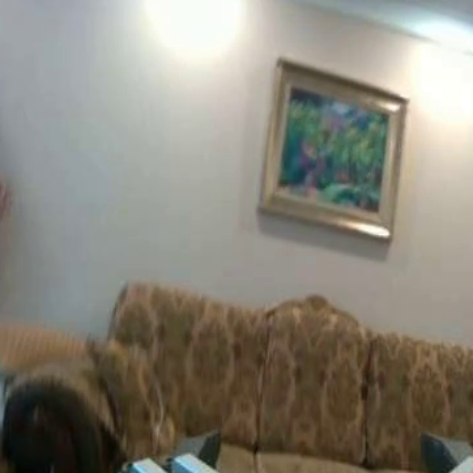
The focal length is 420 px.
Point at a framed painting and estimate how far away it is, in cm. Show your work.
Pixel: (335, 146)
Endpoints: (268, 141), (401, 158)
Size in the image = sqrt((401 - 268)**2 + (158 - 141)**2) = 134 px
True size ~ 76.3 cm
Distance from the camera = focal length * true size / size in the image = 420 * 76.3 / 134 = 239.1 cm
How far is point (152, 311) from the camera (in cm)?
196.6
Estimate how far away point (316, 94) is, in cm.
237.7
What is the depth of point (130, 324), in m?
1.930
